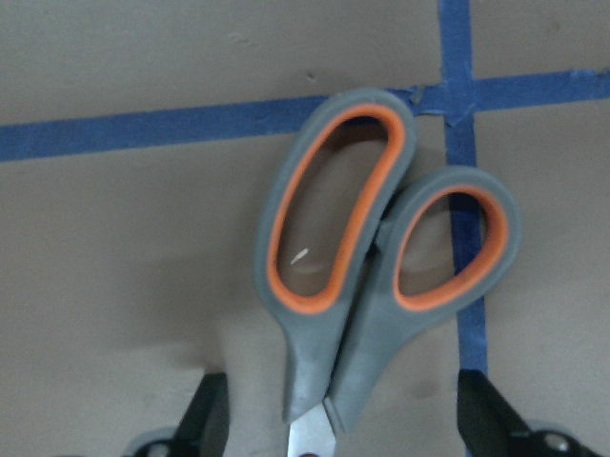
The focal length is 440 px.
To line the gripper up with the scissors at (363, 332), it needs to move 0.7 cm to the right.
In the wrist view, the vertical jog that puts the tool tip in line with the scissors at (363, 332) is 2.6 cm up.
